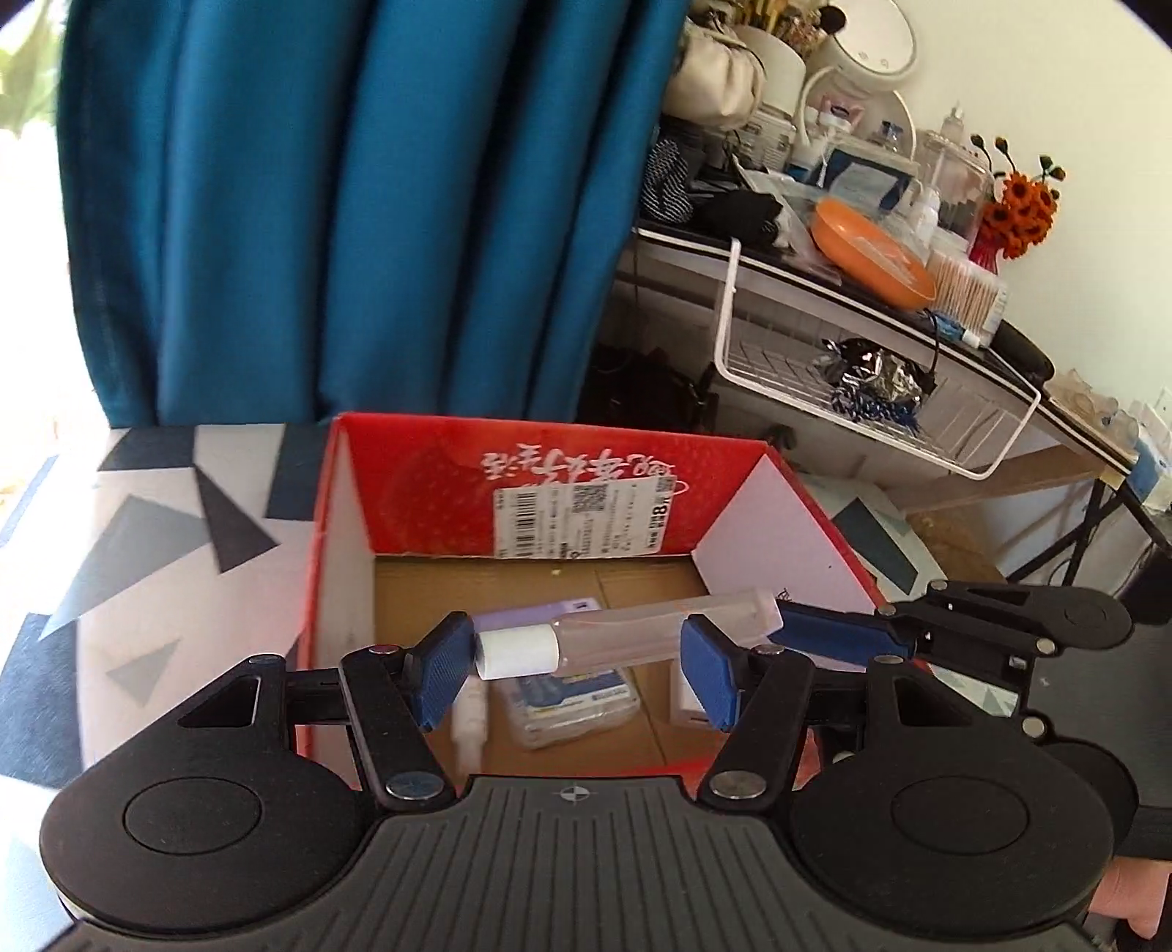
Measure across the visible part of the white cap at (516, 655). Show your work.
True span ≈ 1.4 cm
Edges: (513, 628), (519, 676)
Apparent span = √((519 - 513)² + (676 - 628)²) = 48 px
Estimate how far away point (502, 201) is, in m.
0.354
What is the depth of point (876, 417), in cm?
48.6
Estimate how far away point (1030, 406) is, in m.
0.392
